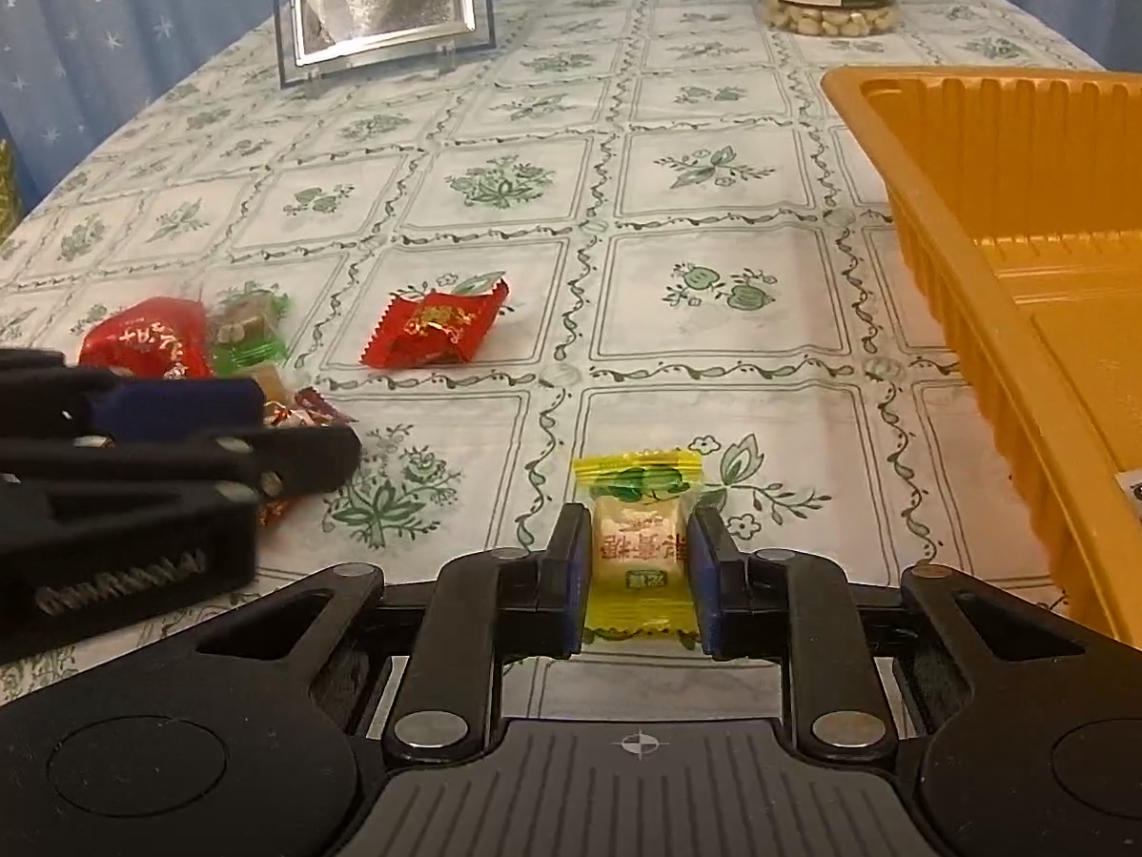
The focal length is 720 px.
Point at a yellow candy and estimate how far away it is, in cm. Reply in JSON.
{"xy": [641, 545], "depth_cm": 12.9}
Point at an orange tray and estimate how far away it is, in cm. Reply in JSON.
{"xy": [957, 284], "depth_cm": 14.2}
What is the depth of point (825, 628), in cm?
7.5
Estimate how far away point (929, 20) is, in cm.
47.6
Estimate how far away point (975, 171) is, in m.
0.243
